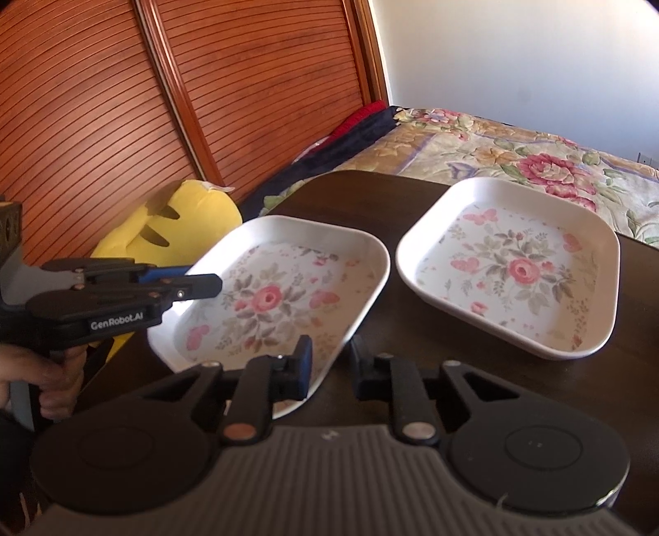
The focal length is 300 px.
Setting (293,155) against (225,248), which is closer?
(225,248)

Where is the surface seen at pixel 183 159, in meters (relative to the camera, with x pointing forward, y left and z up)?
(0.639, 0.361, 0.269)

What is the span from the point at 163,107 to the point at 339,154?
50.5 centimetres

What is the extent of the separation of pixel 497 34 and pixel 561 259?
5.875 ft

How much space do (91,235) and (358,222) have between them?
2.021ft

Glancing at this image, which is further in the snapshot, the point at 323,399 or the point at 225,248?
the point at 225,248

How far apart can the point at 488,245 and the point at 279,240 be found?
14.8 centimetres

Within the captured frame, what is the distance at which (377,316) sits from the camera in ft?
0.54

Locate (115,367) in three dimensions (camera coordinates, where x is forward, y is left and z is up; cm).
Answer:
(17.3, 15.9, -7.1)

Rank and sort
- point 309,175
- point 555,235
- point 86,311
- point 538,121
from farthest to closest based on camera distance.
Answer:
point 538,121 > point 309,175 > point 555,235 > point 86,311

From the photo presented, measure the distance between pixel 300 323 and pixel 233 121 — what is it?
2.279 ft

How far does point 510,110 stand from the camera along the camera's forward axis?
1.40 meters

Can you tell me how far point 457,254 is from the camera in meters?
0.19

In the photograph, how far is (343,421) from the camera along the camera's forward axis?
0.12 meters

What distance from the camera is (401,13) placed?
134.8 centimetres

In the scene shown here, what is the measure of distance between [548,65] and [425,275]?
1.81m

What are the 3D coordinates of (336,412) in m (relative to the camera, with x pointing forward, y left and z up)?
(0.125, -0.002, -0.063)

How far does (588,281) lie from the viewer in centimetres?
14.8

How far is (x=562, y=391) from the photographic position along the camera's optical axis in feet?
0.36

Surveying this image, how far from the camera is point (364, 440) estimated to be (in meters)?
0.05

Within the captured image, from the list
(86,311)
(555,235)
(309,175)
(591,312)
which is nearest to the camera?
(86,311)

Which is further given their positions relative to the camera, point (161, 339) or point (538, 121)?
point (538, 121)

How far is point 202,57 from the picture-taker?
0.53 m
